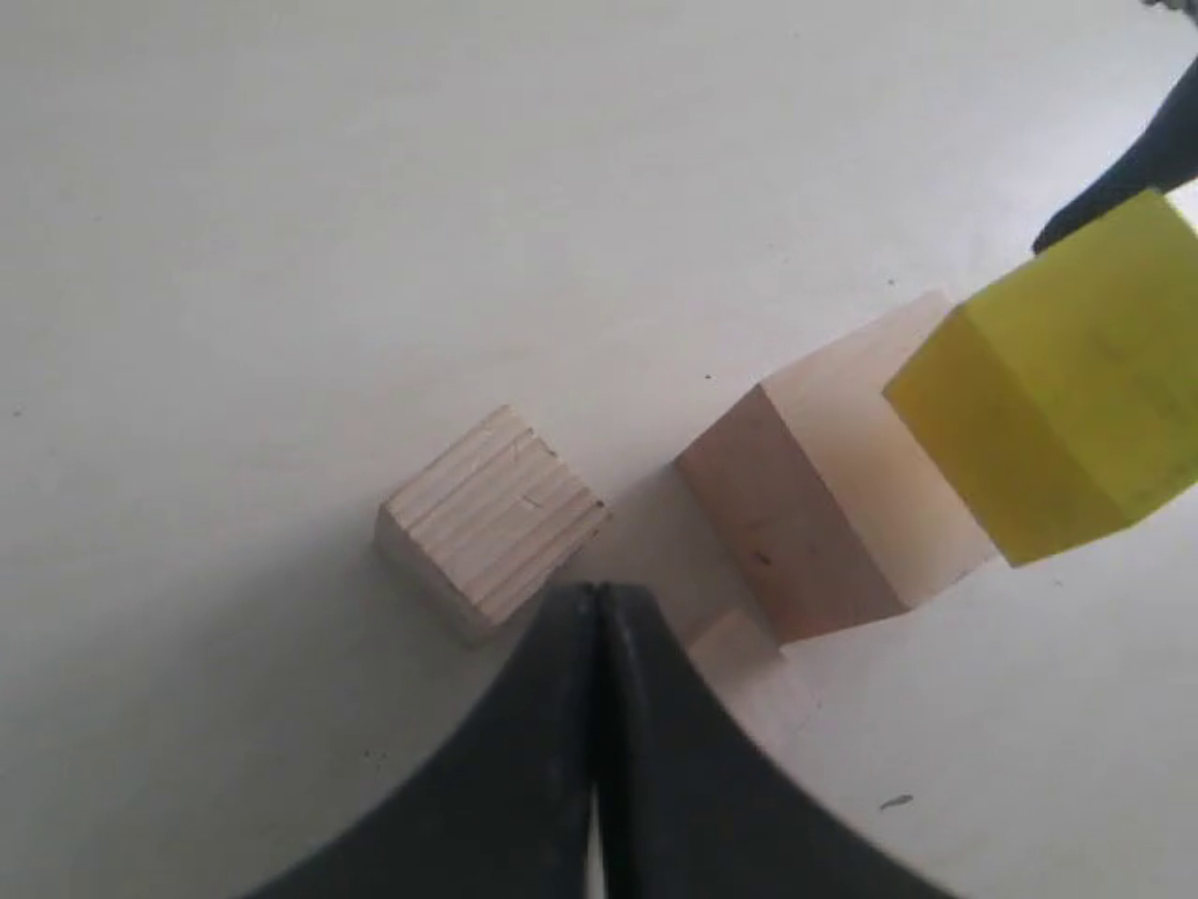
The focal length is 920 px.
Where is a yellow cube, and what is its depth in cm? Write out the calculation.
Position in the image: (1051, 397)
Opposite edges: (1014, 272), (1160, 506)
Span in the image = sqrt((1160 - 1014)**2 + (506 - 272)**2) = 276 px
Real span ~ 5.2 cm
Depth = focal length * real span / span in the image = 920 * 5.2 / 276 = 17.3 cm
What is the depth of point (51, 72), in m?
0.336
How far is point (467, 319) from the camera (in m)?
0.344
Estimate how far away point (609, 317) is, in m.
0.360
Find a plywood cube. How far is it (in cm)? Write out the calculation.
Position in the image: (496, 514)
Opposite edges: (427, 579), (557, 455)
Span in the image = sqrt((557 - 427)**2 + (579 - 455)**2) = 180 px
Real span ~ 5.3 cm
Depth = focal length * real span / span in the image = 920 * 5.3 / 180 = 27.1 cm
